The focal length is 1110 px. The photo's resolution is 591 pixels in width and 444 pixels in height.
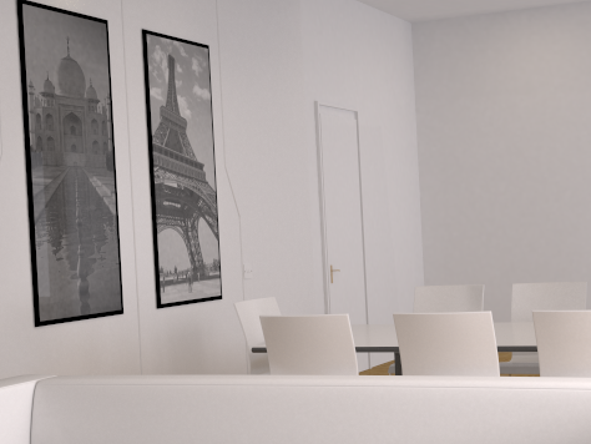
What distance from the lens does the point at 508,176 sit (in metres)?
11.4

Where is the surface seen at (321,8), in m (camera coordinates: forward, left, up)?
(9.89, -0.23, 1.90)

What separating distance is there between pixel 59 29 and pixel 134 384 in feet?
10.6

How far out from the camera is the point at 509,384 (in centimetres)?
314

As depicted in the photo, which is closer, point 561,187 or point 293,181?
point 293,181

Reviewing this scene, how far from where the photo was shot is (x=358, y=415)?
3324 millimetres

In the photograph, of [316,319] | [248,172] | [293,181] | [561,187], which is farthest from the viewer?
[561,187]

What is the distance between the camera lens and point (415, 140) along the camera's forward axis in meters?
11.8

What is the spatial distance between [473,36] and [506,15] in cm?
42

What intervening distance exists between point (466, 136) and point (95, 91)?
5729 mm

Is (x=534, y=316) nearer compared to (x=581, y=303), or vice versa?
(x=534, y=316)

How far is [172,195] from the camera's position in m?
7.34

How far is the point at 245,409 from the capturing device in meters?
3.51

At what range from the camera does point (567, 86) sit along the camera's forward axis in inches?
436

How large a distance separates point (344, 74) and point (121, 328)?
427 centimetres

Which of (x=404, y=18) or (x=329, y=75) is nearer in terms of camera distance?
(x=329, y=75)

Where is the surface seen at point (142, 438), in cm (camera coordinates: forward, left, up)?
(367, 50, -71)

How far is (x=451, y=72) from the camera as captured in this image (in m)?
11.6

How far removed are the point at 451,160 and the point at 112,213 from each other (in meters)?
5.64

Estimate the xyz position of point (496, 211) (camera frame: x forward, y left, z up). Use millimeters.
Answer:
(11432, -2104, 112)

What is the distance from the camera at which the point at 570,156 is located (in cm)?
1106

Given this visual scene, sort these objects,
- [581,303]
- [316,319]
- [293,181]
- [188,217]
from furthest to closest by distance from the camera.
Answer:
[293,181] > [188,217] > [581,303] > [316,319]

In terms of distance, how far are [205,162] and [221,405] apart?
4.29m
